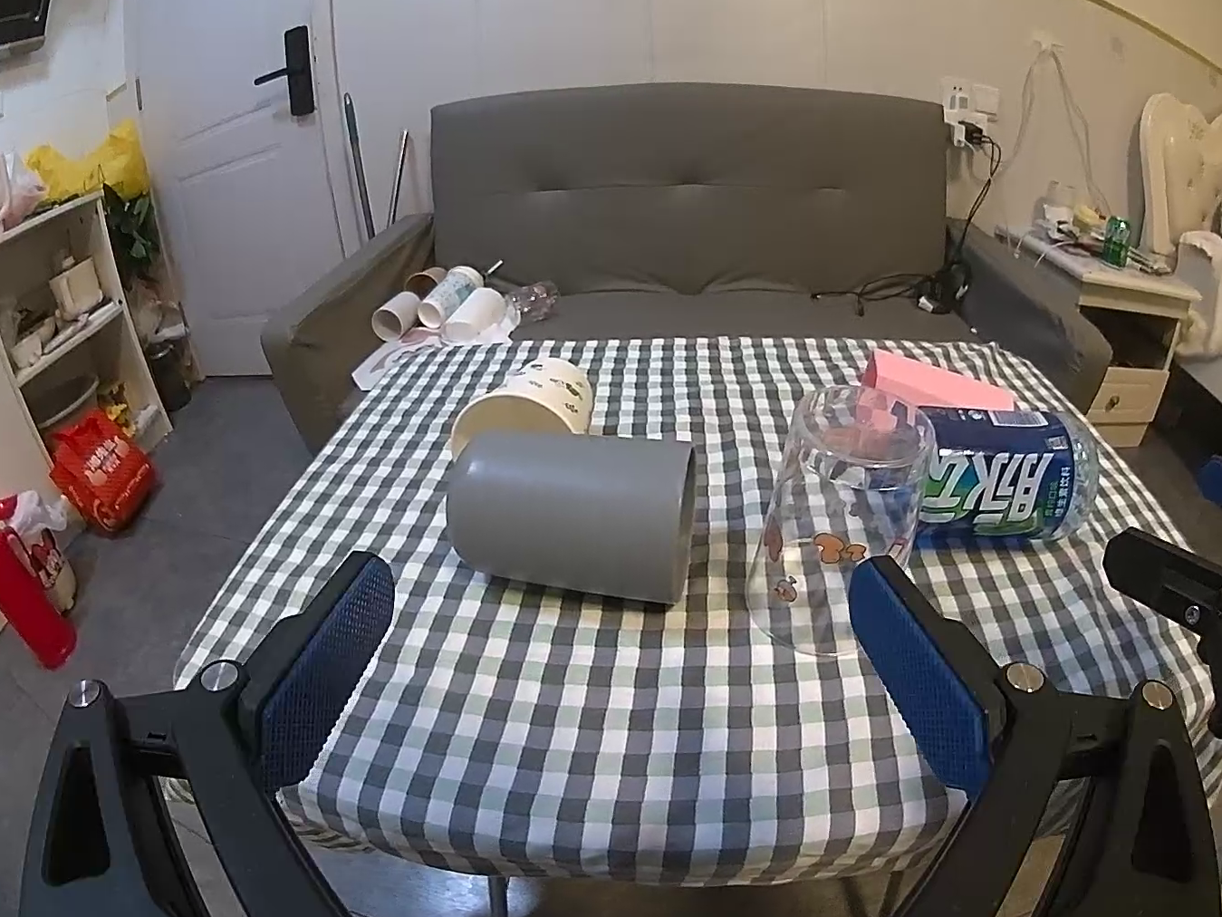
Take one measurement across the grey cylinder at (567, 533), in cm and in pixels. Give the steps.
True size ~ 6.4 cm
Endpoints: (562, 587), (577, 435)
Apparent size = sqrt((577 - 562)**2 + (587 - 435)**2) = 153 px
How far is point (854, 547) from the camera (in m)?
0.18
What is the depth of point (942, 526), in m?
0.23
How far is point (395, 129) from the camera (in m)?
1.19
